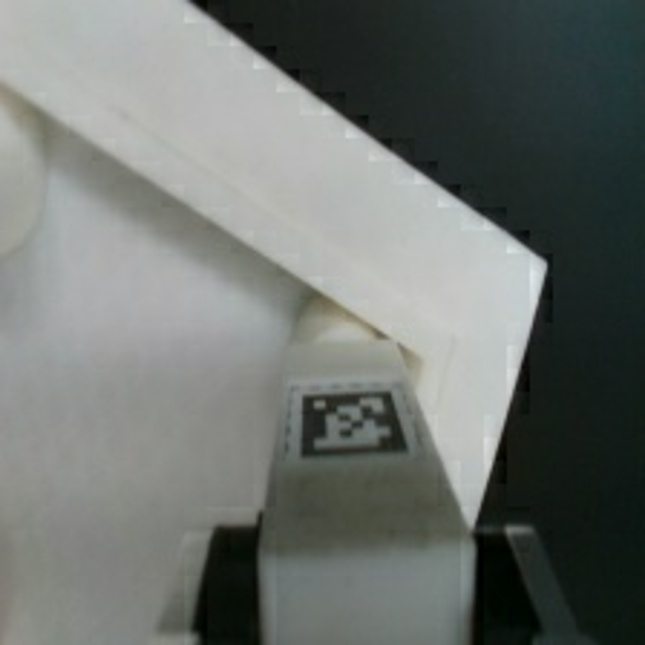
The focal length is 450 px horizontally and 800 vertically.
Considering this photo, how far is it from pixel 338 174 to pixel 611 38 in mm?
98

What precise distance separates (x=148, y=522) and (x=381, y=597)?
12.1 cm

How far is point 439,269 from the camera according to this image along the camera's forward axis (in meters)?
0.126

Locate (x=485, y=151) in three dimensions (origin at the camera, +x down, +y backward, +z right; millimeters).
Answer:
(-31, -151, 52)

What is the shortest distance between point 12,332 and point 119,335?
34mm

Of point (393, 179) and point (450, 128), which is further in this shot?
point (450, 128)

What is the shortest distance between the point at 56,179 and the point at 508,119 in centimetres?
14.4

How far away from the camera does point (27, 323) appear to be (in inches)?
5.83

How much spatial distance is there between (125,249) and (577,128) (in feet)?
0.490

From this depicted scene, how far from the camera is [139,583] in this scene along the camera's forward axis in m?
0.166

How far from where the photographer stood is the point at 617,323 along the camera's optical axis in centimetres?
16.3

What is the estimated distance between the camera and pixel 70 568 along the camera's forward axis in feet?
0.535

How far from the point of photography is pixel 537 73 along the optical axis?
0.148 m

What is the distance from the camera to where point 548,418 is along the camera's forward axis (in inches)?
6.60

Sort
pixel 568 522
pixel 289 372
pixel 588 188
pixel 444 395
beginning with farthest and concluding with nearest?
pixel 568 522, pixel 588 188, pixel 444 395, pixel 289 372

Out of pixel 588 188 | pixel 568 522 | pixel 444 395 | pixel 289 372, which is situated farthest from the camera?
pixel 568 522

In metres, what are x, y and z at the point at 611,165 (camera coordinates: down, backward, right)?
(-0.029, -0.154, 0.096)

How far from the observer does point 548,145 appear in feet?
0.498

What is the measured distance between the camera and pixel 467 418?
13.3cm

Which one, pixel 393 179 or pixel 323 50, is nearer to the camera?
pixel 393 179

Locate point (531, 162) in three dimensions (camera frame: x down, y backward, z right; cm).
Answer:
(-2.9, -15.2, 6.8)

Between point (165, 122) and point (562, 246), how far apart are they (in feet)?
0.426
